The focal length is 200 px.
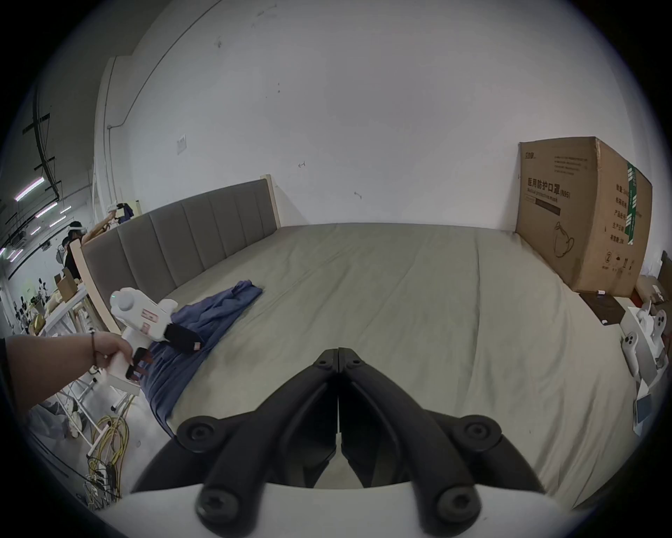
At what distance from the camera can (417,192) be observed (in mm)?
963

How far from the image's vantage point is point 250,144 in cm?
115.4

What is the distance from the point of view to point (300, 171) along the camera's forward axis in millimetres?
1139

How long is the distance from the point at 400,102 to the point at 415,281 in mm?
933

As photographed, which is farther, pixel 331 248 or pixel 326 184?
pixel 326 184

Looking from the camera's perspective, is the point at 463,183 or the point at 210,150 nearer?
the point at 463,183

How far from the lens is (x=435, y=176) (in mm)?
887

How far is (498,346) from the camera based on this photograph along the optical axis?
27.6 cm

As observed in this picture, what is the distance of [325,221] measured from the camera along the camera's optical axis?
4.084 feet

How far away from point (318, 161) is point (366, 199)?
0.372 metres

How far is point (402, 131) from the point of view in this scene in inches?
32.79

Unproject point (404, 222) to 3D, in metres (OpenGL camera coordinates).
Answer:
(0.391, 0.265, -1.067)

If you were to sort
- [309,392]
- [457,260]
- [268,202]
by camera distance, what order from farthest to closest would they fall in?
[268,202] → [457,260] → [309,392]

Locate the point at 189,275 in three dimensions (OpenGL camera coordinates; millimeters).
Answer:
(-672, -30, -751)

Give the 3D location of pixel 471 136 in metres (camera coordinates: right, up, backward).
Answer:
(0.688, 0.675, -0.701)

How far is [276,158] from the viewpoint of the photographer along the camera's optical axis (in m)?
1.150

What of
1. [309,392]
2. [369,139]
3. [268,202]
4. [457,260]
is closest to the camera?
[309,392]

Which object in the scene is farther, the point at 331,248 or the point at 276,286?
the point at 331,248

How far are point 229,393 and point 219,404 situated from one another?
2.9 centimetres

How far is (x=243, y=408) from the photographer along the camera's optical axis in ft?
0.819

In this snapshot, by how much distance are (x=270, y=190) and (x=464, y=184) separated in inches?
46.81

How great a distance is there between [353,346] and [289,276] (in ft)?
1.192

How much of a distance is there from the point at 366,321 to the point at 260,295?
327mm
